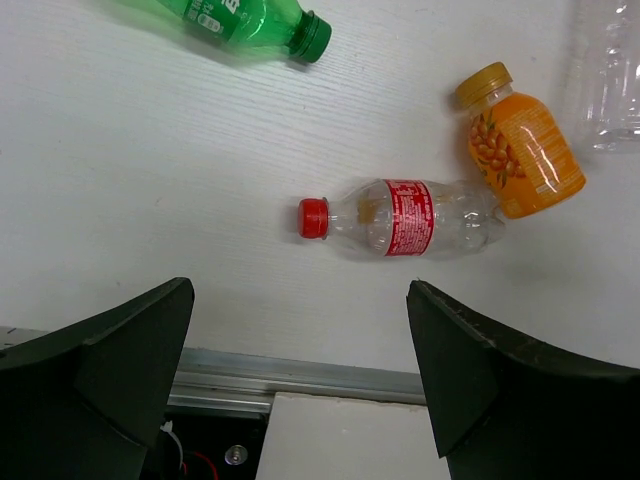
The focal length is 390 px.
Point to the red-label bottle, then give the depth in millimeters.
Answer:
(405,217), 278 millimeters

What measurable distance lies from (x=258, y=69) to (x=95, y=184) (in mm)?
147

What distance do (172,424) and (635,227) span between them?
1.578ft

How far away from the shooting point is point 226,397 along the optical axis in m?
0.341

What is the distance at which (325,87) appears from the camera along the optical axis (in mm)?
305

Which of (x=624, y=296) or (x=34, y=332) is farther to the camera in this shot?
(x=624, y=296)

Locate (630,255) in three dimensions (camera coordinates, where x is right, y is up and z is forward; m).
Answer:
(0.329, -0.012, 0.402)

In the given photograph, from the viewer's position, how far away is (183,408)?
33.2 cm

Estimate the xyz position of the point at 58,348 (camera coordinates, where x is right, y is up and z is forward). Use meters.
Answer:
(-0.053, -0.022, 0.081)

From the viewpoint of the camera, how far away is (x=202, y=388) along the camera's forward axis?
337 mm

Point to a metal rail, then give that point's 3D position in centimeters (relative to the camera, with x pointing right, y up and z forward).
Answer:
[299, 374], at (-1.2, -11.8, 35.3)

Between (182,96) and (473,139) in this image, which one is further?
(473,139)

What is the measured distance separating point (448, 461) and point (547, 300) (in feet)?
1.140

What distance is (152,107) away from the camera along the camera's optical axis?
28.2 cm

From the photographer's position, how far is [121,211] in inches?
11.47

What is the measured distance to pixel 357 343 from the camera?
35.4 cm

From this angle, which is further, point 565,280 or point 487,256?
point 565,280

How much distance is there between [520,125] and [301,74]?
16.8cm

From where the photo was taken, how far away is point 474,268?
1.196 feet
